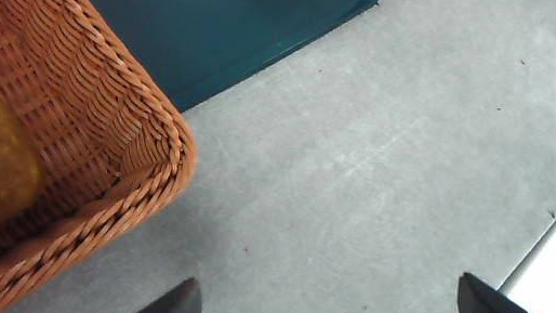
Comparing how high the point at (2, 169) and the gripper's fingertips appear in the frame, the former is higher.
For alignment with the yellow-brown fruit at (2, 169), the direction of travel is left.
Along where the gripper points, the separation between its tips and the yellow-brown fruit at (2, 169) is 4.8 inches.
